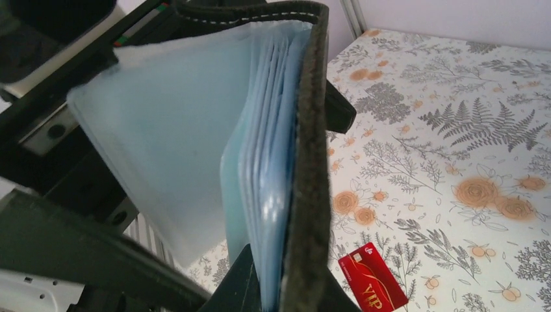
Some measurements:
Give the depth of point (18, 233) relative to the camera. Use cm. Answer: Its depth is about 7.7 cm.
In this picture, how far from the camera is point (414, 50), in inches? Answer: Looks like 22.9 in.
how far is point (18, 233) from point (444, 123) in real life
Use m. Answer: Around 0.499 m, point to point.
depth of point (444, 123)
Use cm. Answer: Approximately 43.7 cm.
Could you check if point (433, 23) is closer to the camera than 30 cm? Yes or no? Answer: no
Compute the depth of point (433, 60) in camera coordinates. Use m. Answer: It's roughly 0.536 m from the lens.
